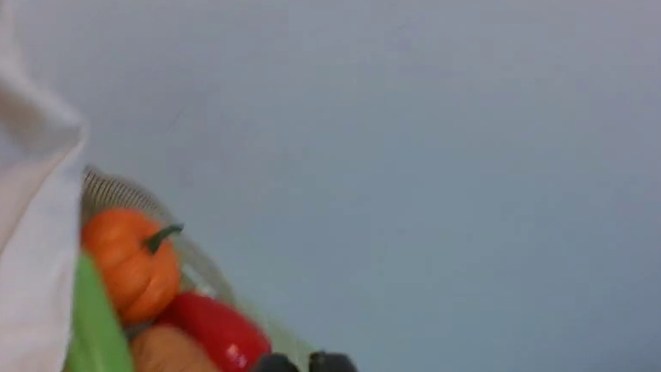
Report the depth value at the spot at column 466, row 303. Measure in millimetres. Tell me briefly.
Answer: Maybe 774 mm.
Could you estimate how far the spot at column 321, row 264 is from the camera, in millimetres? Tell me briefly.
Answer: Approximately 710 mm.
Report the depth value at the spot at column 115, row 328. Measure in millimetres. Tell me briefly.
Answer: The depth is 442 mm.
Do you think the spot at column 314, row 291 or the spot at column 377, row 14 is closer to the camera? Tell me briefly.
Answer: Closer: the spot at column 377, row 14
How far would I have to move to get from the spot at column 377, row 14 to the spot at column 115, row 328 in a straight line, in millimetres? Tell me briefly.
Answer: Around 293 mm, point to point.
